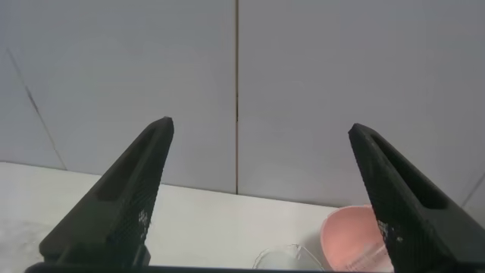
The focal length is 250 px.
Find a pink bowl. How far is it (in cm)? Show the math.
Location: (349, 232)
Edge pixels: (337, 210), (360, 255)
Span in pixels = √((360 − 337)² + (255 − 210)²) = 51 px
Physical span ≈ 8.0 cm
Distance = focal length × physical span / span in pixels = 250 × 8.0 / 51 = 39.2 cm
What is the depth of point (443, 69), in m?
0.313
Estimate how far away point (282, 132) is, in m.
0.408
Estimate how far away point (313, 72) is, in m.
0.345
